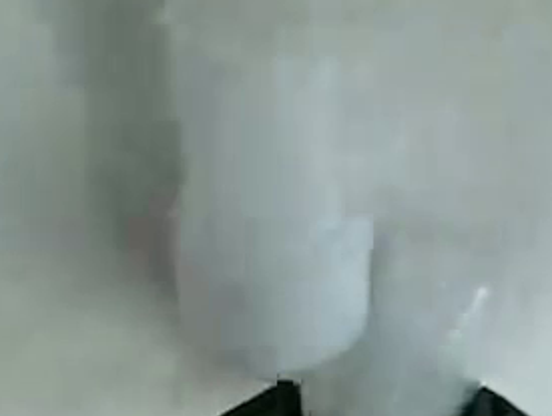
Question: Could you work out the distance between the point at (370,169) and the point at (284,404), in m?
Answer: Best guess: 0.035 meters.

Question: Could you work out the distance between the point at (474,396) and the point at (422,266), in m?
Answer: Best guess: 0.021 meters.

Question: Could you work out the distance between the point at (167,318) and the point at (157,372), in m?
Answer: Best guess: 0.008 meters.

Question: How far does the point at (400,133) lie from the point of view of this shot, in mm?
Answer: Somewhere near 118 millimeters.

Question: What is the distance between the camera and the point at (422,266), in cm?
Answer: Around 12.1 centimeters.

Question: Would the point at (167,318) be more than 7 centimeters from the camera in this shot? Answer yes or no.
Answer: yes

